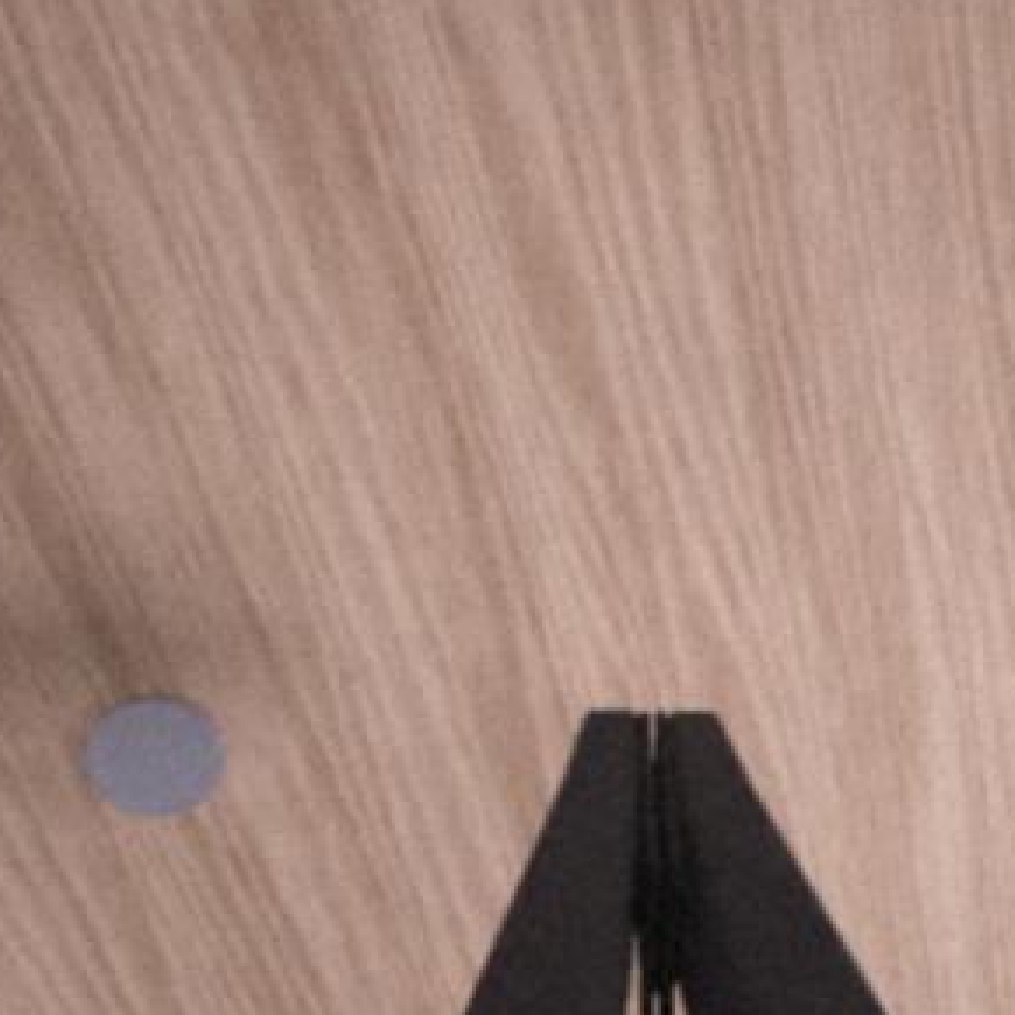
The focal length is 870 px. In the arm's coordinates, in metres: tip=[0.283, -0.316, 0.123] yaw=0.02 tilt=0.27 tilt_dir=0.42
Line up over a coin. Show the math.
Coin: at (155, 757)
Spot straight below the gripper: (569, 665)
Offset right in the image ≈ -0.073 m
Offset up in the image ≈ -0.012 m
Image right, in the arm's axes = (cos(yaw), sin(yaw)) = (cos(0.02), sin(0.02)) = (1.000, 0.020)
Image up, in the arm's axes = (-sin(yaw), cos(yaw)) = (-0.020, 1.000)
Move = offset right × image right + offset up × image up = -0.073 × (1.000, 0.020) + (-0.012) × (-0.020, 1.000) = (-0.073, -0.013) m
Target = tip + move = (0.283, -0.316) + (-0.073, -0.013) = (0.210, -0.329) m
Distance to move = √((-0.073)² + (-0.013)²) = 0.074 m
Lined up before moving (within 0.02 m)? 0.074 ≥ 0.02, so no
